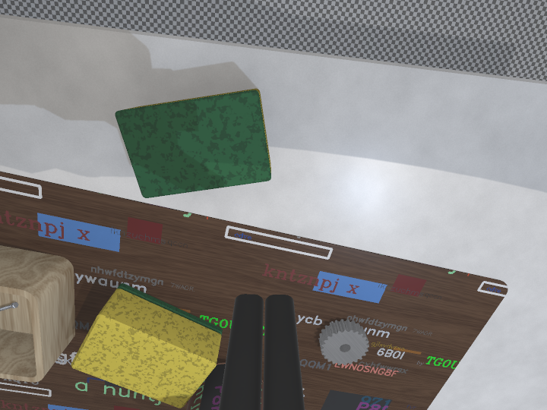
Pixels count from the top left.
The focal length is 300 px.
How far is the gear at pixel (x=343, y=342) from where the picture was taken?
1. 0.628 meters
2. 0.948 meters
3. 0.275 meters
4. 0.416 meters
3
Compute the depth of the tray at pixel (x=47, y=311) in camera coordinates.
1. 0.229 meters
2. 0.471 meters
1
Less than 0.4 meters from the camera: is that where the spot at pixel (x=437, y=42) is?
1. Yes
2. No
2
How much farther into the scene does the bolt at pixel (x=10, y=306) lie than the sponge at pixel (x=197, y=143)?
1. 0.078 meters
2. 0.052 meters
1
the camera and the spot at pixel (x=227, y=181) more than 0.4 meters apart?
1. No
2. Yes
1
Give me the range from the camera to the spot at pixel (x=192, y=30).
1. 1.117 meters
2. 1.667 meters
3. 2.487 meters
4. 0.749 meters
4
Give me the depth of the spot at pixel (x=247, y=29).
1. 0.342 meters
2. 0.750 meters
2
